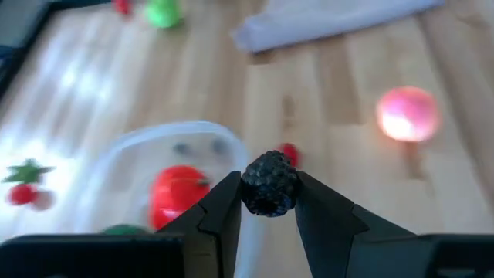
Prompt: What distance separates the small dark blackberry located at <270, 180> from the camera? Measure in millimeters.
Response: About 95 mm

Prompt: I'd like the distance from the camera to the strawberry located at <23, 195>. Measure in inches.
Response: About 11.5 in

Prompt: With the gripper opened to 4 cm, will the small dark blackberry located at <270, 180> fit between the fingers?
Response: Yes

